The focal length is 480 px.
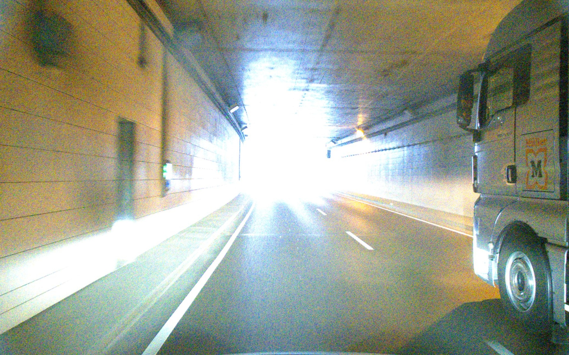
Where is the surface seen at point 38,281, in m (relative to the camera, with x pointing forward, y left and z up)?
(4.61, 2.41, -0.98)

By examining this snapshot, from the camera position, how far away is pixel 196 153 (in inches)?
533

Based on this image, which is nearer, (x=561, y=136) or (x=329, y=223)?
(x=561, y=136)

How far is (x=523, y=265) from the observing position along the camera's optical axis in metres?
4.91

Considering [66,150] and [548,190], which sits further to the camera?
[66,150]

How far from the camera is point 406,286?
6.93 m

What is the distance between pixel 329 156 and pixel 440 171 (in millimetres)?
30886

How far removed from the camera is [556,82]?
4317 mm

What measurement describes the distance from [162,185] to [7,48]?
5.64 metres

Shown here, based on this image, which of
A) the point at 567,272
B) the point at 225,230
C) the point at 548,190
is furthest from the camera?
the point at 225,230

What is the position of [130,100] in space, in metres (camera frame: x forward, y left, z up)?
(7.36, 2.44, 1.09)

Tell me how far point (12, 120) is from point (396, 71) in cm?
1268

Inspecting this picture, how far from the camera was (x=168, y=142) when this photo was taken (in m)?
10.1

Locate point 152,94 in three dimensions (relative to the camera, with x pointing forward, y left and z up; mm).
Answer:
(8740, 2493, 1403)

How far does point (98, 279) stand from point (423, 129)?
58.3 ft

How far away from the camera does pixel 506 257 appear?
5.24 metres

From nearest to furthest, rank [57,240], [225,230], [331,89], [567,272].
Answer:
[567,272] < [57,240] < [225,230] < [331,89]

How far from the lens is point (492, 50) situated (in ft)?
18.8

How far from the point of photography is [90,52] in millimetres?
5235

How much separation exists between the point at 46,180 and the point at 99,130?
150 cm

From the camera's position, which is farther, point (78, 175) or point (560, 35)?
point (78, 175)

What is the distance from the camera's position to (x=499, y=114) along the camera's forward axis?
17.9ft

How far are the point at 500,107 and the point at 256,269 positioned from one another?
4.33 m
